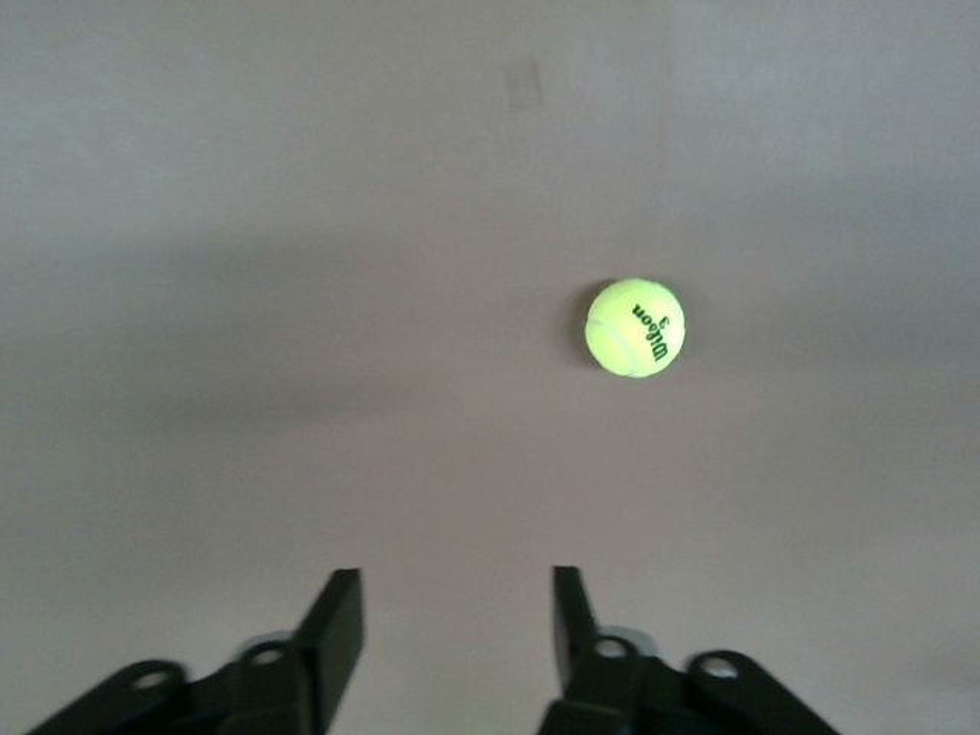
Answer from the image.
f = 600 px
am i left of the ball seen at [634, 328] yes
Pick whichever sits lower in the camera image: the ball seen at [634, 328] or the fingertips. the fingertips
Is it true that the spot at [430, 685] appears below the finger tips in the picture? yes
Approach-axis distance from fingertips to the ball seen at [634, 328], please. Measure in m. approximately 0.232 m
